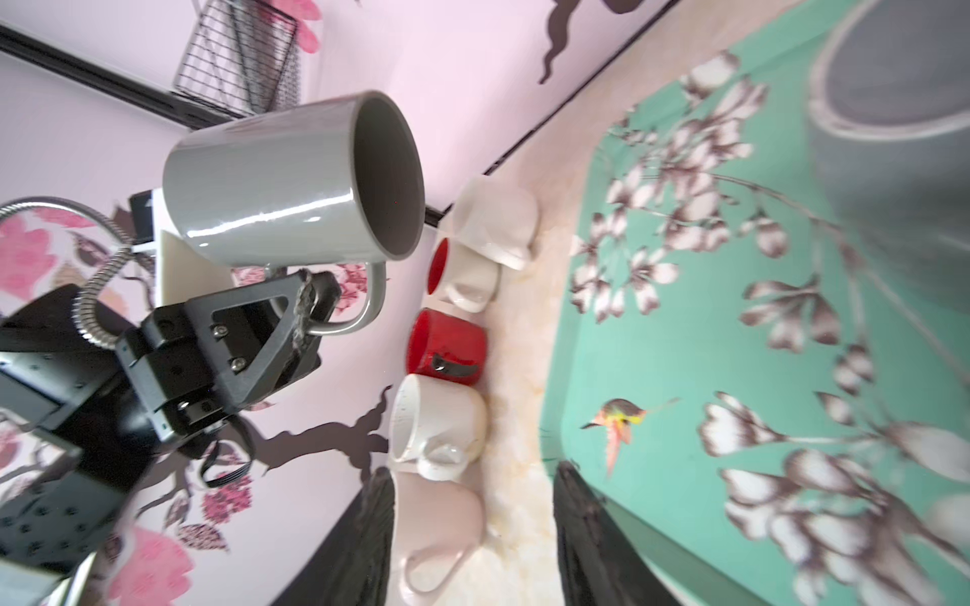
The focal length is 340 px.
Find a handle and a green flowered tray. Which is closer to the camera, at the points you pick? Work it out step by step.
Handle: pixel (429, 554), depth ~ 31.8 cm
Green flowered tray: pixel (756, 409), depth ~ 17.8 cm
Comparison: 17.8 < 31.8
Closer to the camera: green flowered tray
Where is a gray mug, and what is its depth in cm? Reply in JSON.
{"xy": [298, 186], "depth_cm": 15.5}
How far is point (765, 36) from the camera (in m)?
0.214
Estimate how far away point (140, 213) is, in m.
0.219
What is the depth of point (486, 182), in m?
0.401
